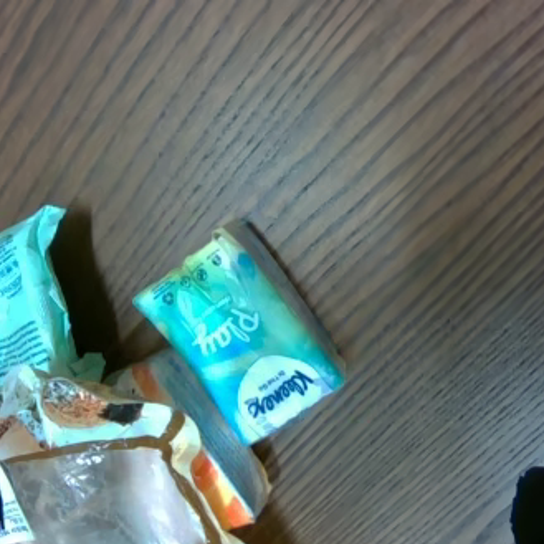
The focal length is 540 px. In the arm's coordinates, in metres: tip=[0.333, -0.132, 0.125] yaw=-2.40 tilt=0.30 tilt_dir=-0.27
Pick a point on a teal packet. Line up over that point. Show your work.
Teal packet: at (225, 308)
Spot straight below the gripper: (308, 343)
Gap right in the image ~ -0.030 m
Gap up in the image ~ 0.013 m
Image right, in the arm's axes = (cos(yaw), sin(yaw)) = (cos(-2.40), sin(-2.40)) = (-0.737, -0.675)
Image up, in the arm's axes = (-sin(yaw), cos(yaw)) = (0.675, -0.737)
Move = gap right * image right + gap up * image up = -0.030 * (-0.737, -0.675) + 0.013 * (0.675, -0.737) = (0.031, 0.011) m
New position = tip + move = (0.333, -0.132) + (0.031, 0.011) = (0.364, -0.121) m
Length of the move = sqrt(0.031**2 + 0.011**2) = 0.033 m
Lined up already (within 0.02 m)? 0.033 >= 0.02, so no
